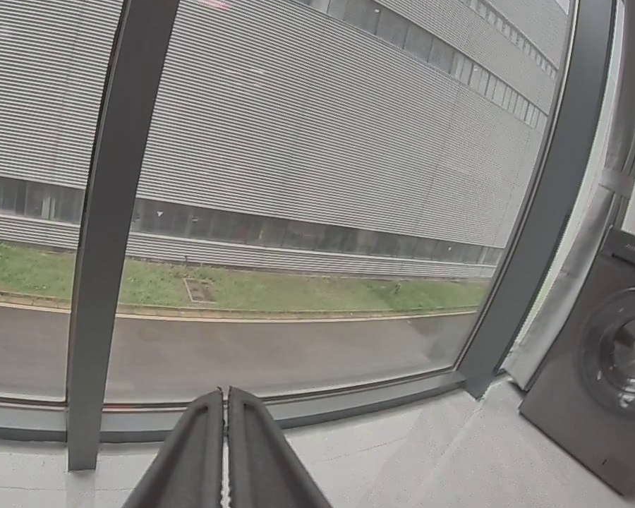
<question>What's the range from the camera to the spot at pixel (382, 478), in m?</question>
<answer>1.022 m</answer>
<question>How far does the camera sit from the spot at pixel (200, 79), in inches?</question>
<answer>23.6 in</answer>
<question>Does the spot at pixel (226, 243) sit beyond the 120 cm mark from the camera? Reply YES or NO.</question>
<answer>NO</answer>
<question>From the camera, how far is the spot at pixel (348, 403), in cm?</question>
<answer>122.9 cm</answer>
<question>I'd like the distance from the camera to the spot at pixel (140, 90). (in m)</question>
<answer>0.427 m</answer>
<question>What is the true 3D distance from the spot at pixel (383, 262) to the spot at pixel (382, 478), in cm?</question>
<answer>61.9 cm</answer>
